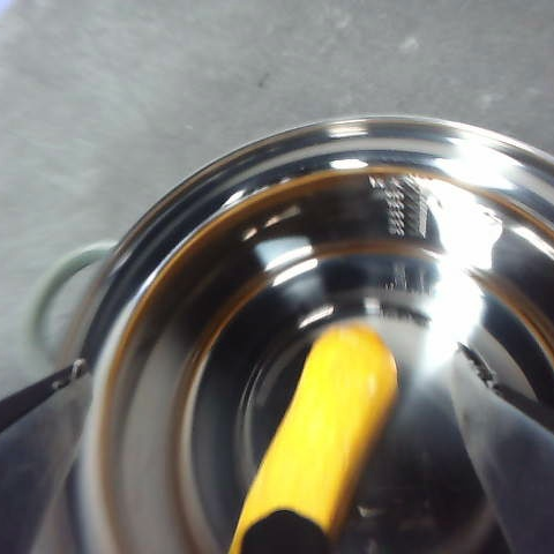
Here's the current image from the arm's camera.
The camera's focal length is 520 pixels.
hand lined up w/ the corn at (322, 436) to within 0.04 meters?

no

How far away from the viewer does the corn at (322, 436) sit? [m]

0.222

